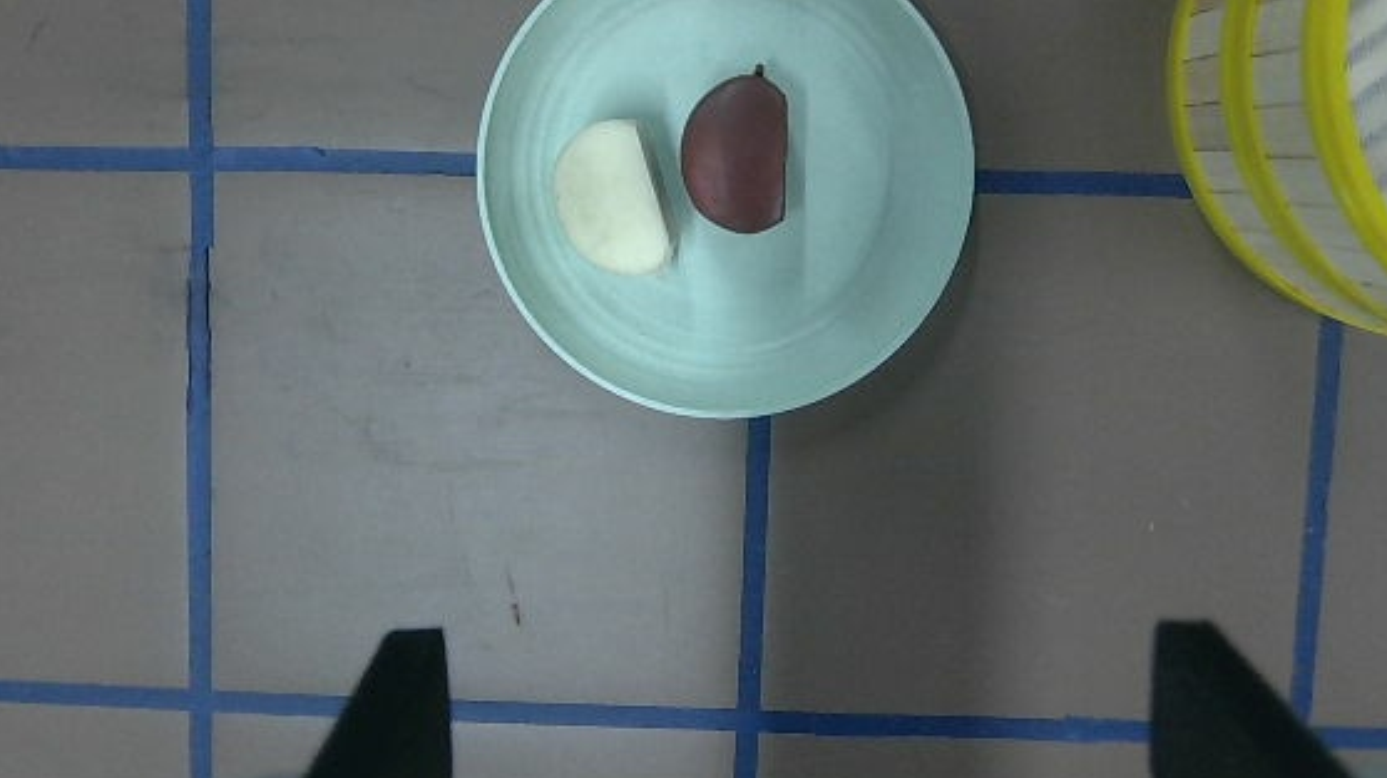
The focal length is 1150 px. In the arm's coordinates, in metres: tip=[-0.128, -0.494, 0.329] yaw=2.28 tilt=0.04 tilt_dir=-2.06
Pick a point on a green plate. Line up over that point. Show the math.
Green plate: pixel (759, 324)
Spot straight below the gripper: (745, 325)
Error right in the picture ≈ 0.006 m
Error up in the picture ≈ 0.000 m
Picture right, in the arm's axes = (cos(yaw), sin(yaw)) = (cos(2.28), sin(2.28)) = (-0.651, 0.759)
Picture up, in the arm's axes = (-sin(yaw), cos(yaw)) = (-0.759, -0.651)
Move = error right × picture right + error up × picture up = 0.006 × (-0.651, 0.759) + 0.000 × (-0.759, -0.651) = (-0.004, 0.005) m
New position = tip + move = (-0.128, -0.494) + (-0.004, 0.005) = (-0.132, -0.489) m
Length of the move = √((-0.004)² + 0.005²) = 0.006 m
Lined up before moving (within 0.02 m)? 0.006 < 0.02, so yes
